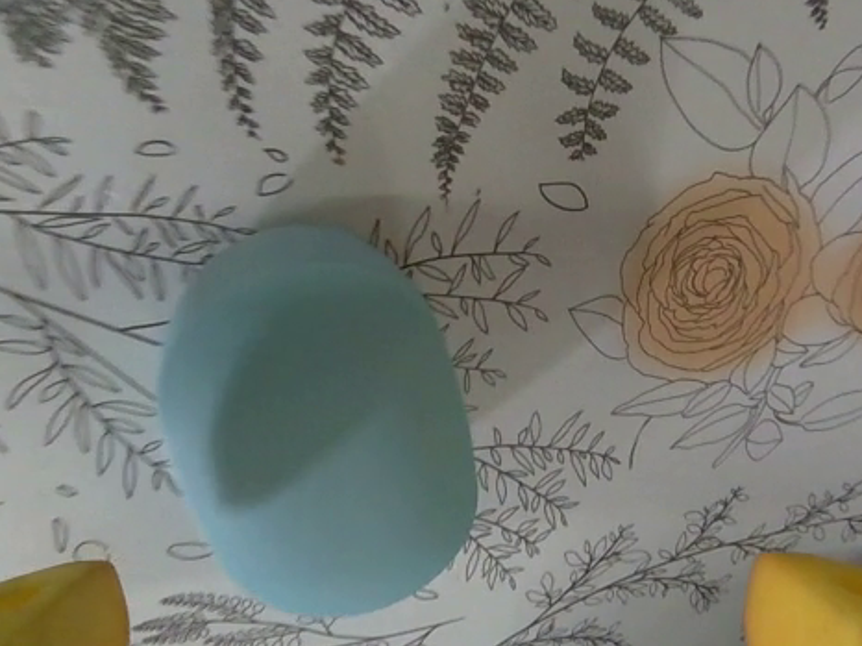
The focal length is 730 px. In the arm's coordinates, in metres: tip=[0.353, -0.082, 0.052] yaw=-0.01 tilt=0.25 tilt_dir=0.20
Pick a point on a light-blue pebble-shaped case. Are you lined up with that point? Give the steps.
Light-blue pebble-shaped case: at (315, 421)
Spot straight below the gripper: (411, 523)
Gap right in the picture ≈ -0.013 m
Gap up in the picture ≈ 0.019 m
Picture right, in the arm's axes = (cos(yaw), sin(yaw)) = (cos(-0.01), sin(-0.01)) = (1.000, -0.010)
Picture up, in the arm's axes = (-sin(yaw), cos(yaw)) = (0.010, 1.000)
Move = gap right · picture right + gap up · picture up = -0.013 · (1.000, -0.010) + 0.019 · (0.010, 1.000) = (-0.013, 0.019) m
Target = tip + move = (0.353, -0.082) + (-0.013, 0.019) = (0.340, -0.063) m
Length of the move = √((-0.013)² + 0.019²) = 0.023 m
Lined up (within 0.02 m)? 0.023 ≥ 0.02, so no
